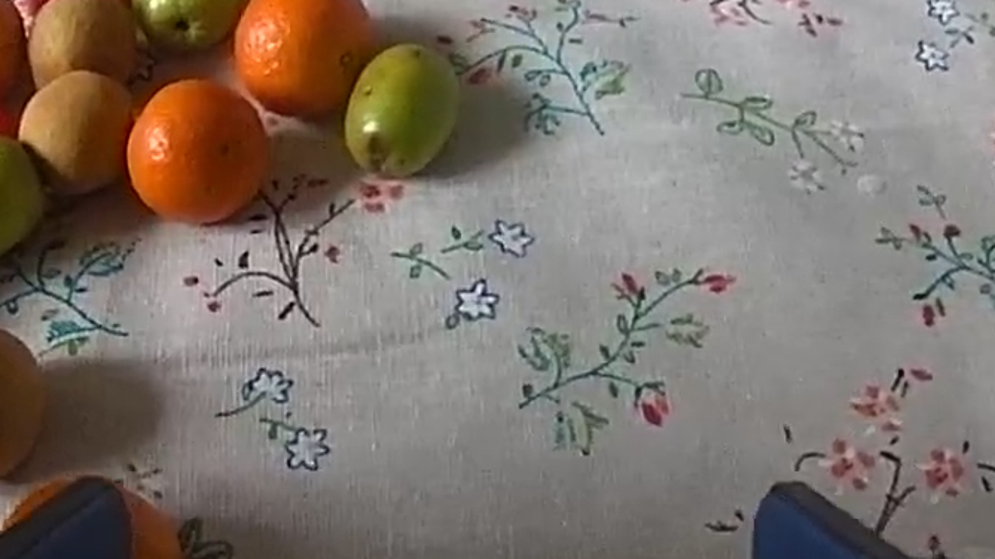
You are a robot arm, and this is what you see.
Q1. Teleop here, how wide is the small orange at (197, 150) so I can set the jaws?
A1. The small orange at (197, 150): about 3.0 centimeters.

